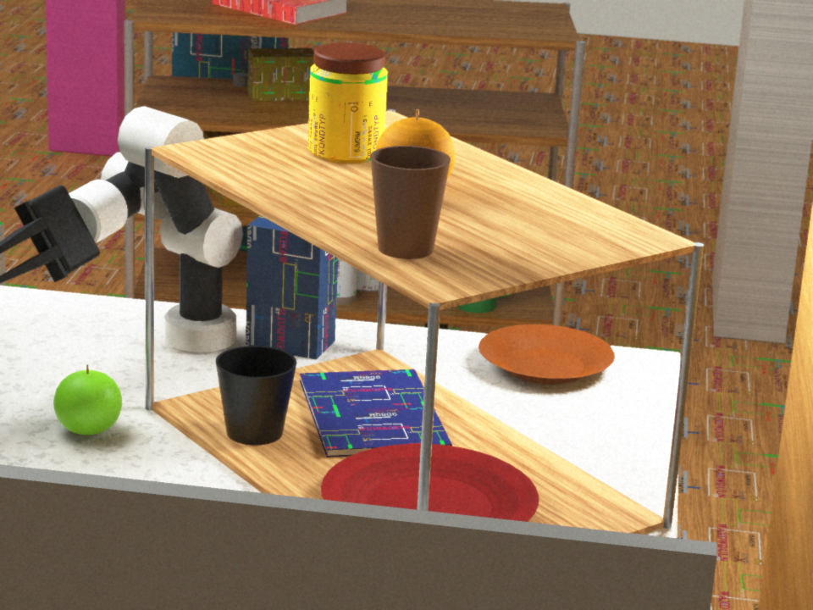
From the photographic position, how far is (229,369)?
6.583 feet

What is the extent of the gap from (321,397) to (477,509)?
0.28 m

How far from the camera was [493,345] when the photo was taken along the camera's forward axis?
2.24m

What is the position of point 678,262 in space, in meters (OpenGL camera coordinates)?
(0.633, 0.099, -4.464)

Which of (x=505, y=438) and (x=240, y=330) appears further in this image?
(x=240, y=330)

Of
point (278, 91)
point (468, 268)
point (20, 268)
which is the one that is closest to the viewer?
point (468, 268)

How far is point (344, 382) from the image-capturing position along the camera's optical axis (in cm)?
211.8

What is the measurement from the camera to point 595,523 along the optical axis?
6.109ft

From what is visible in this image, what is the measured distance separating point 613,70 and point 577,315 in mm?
2104

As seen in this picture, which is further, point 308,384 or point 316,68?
point 308,384

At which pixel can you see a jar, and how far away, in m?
(346, 102), 1.911 m

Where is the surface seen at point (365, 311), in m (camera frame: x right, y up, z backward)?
(-0.076, -0.012, -3.573)

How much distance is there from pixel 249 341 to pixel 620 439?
1.507 ft

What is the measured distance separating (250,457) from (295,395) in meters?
0.16

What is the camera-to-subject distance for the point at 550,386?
7.131 feet

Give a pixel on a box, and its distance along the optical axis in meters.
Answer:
(289, 291), 2.192 meters

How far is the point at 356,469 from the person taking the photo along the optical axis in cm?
191.3

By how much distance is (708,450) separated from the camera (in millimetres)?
3537

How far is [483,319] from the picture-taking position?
3.58 m
